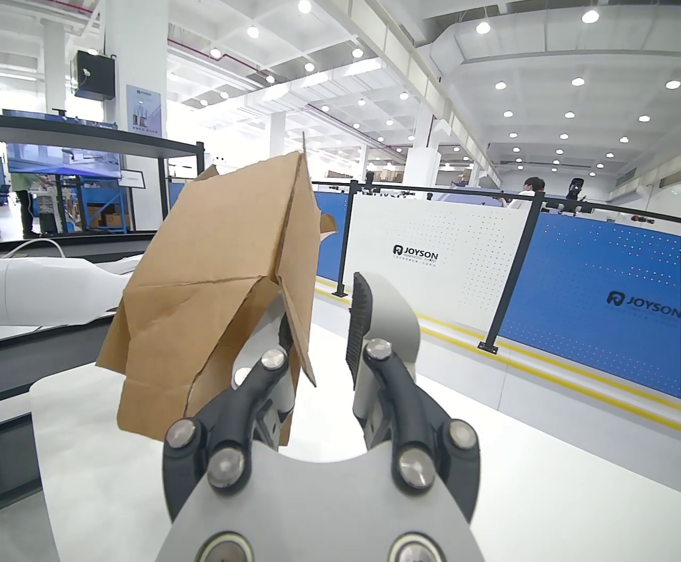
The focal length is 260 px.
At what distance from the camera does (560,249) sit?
4.748 feet

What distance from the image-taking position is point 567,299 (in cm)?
147.6

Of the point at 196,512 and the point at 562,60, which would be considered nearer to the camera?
the point at 196,512

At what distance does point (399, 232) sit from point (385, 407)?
201.5cm

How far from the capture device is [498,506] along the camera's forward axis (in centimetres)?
32.4

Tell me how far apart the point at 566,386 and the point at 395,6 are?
4.598 meters

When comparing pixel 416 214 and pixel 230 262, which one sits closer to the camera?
pixel 230 262

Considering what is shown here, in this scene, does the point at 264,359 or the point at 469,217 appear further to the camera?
the point at 469,217

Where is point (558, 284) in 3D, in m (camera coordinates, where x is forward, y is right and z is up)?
(1.486, 1.385, -0.017)

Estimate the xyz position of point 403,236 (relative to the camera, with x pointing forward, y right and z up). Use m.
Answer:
(1.974, 0.555, 0.337)

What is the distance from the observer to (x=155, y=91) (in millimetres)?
2587

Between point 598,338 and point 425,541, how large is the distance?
2116 mm

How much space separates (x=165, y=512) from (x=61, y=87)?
4.850 meters

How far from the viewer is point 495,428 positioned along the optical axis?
0.448 meters

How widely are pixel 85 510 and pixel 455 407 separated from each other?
0.567 metres

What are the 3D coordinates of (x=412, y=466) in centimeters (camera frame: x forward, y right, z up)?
(5.8, 1.9, -4.2)

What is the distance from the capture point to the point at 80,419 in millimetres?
377

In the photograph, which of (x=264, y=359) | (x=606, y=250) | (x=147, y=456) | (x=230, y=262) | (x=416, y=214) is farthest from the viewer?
(x=416, y=214)

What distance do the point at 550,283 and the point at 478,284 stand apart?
0.406 metres

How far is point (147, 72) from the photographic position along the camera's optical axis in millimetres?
2487

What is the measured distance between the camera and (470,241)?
1.712 m

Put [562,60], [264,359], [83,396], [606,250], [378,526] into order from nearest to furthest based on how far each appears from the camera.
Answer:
[378,526] < [264,359] < [83,396] < [606,250] < [562,60]

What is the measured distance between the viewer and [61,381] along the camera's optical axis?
0.437m
